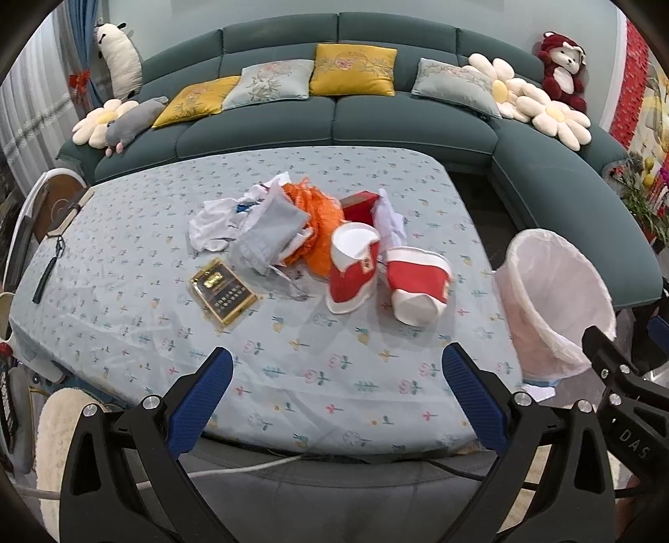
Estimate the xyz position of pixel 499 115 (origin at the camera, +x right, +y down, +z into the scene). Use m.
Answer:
(0.747, -0.714, 0.835)

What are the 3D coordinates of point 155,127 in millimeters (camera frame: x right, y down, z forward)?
(-935, -750, 935)

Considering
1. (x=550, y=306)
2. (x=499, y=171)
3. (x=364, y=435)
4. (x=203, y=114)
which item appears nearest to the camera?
(x=364, y=435)

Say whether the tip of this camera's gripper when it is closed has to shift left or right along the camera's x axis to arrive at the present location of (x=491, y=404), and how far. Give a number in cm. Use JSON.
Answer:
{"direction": "right", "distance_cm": 5.2}

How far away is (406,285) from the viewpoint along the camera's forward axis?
273mm

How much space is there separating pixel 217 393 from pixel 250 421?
167 mm

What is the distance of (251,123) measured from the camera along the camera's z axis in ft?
2.856

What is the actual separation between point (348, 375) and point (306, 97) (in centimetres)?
112.1

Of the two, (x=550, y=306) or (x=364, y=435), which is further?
(x=550, y=306)

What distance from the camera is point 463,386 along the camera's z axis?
0.086 metres

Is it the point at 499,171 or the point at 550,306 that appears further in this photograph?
the point at 499,171

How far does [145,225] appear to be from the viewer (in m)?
0.415

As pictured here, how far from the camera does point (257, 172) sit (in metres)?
0.501

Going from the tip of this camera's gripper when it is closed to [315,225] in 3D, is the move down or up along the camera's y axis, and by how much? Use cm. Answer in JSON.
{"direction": "up", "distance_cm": 9.2}

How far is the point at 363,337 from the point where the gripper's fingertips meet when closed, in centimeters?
15.3

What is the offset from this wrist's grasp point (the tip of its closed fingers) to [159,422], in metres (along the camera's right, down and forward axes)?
(-0.056, 0.013, -0.073)

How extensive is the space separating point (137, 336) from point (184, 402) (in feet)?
1.002

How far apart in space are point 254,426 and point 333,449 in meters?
0.080

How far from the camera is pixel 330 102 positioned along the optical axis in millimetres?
958

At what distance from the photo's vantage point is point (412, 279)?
11.00 inches

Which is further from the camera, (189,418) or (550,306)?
(550,306)

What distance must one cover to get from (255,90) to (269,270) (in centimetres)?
106.3

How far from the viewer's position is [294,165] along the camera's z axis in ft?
1.669

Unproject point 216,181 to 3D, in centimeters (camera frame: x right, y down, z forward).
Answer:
(-25.7, -19.3, 49.0)

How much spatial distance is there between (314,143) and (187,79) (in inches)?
43.70

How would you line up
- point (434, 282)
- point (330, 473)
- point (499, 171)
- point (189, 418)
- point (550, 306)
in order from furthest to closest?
point (499, 171), point (550, 306), point (434, 282), point (330, 473), point (189, 418)

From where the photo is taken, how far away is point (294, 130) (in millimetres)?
873
